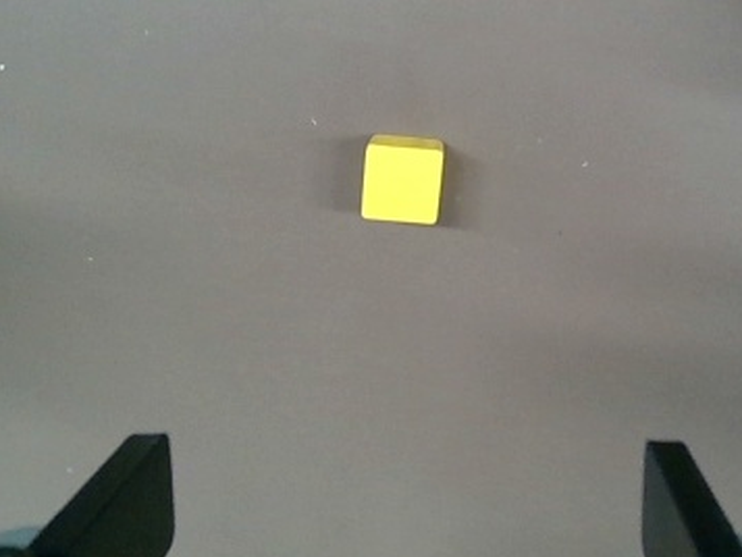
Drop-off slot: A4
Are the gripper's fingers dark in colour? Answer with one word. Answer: Yes
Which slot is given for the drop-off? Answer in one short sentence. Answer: The drop-off slot is A4.
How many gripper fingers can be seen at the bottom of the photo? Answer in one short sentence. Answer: There are two gripper fingers in view.
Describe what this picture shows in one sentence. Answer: A yellow block sits on a plain grey-brown surface, seen from a camera above it.
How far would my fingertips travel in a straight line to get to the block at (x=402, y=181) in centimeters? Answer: 36.3 cm
